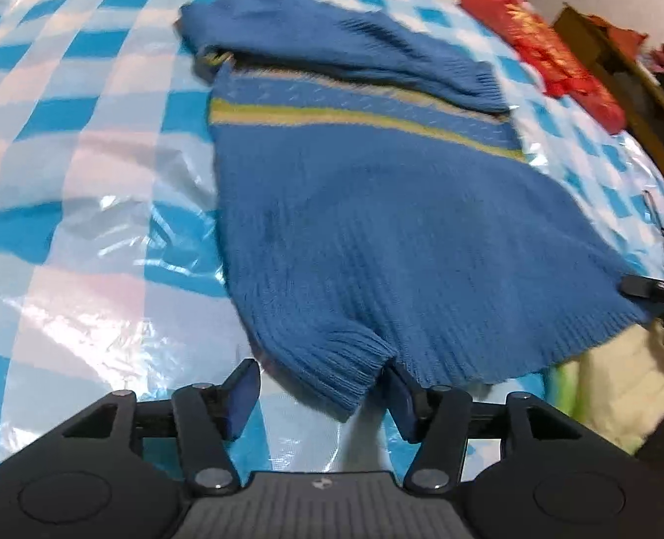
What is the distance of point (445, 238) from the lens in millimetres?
217

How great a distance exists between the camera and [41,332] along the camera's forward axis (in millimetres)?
109

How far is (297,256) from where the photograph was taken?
188 mm

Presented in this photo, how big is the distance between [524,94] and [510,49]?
14.9 centimetres

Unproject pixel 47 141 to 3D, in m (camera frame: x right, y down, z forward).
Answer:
(-0.181, -0.085, 0.173)

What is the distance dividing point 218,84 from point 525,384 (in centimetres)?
29.8

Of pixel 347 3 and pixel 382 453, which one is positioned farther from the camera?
pixel 347 3

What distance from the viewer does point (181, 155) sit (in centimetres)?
20.7

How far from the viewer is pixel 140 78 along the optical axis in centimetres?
23.1

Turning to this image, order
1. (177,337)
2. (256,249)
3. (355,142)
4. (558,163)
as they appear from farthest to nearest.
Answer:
(558,163)
(355,142)
(256,249)
(177,337)

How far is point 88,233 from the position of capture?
0.533 feet

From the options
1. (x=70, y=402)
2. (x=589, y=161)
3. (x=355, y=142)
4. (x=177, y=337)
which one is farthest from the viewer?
(x=589, y=161)

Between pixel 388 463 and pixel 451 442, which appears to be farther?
pixel 388 463

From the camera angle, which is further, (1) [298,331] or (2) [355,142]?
(2) [355,142]

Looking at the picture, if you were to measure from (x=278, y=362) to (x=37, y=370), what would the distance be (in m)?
0.10

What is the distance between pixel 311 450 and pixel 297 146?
18.2cm

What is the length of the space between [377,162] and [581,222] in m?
0.21

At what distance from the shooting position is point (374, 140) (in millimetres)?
251

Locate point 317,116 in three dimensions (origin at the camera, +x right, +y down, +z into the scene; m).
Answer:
(-0.010, -0.115, 0.258)

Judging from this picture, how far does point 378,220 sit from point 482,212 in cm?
8.3

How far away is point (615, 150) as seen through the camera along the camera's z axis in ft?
1.67

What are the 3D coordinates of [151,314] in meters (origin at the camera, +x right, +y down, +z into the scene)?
(-0.079, 0.019, 0.147)

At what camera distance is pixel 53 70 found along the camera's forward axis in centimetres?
20.7
